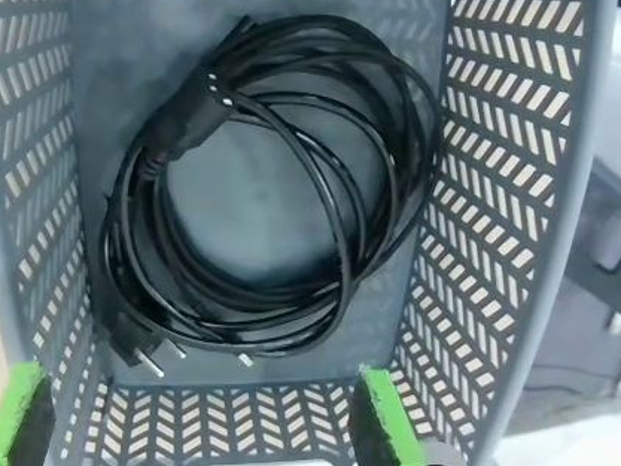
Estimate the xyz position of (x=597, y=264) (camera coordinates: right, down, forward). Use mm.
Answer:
(815, 87, 1385)

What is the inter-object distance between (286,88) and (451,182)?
0.103m

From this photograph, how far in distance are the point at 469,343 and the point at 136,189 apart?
0.639 ft

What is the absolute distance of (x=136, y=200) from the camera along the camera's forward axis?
278 millimetres

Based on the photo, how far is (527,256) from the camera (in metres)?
0.231

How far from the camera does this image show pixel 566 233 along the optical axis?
210 mm

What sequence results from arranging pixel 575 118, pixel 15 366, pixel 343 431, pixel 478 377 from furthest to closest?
pixel 343 431 > pixel 478 377 > pixel 575 118 > pixel 15 366

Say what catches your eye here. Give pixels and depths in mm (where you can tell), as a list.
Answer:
- basket (9, 161): 167 mm
- coiled cable (264, 221)

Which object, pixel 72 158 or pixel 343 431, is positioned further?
pixel 343 431

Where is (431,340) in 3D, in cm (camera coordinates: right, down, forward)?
(7.4, 6.5, 32.2)

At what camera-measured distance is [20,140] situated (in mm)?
177

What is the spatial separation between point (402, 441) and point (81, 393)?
22.5 cm

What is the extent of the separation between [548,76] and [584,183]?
0.047 m

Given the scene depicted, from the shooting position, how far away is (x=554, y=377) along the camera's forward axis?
1.732 m

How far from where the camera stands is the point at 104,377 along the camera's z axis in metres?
0.330

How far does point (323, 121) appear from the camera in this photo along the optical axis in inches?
11.47

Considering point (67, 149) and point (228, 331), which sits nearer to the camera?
point (67, 149)

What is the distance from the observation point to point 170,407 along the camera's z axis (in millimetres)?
331
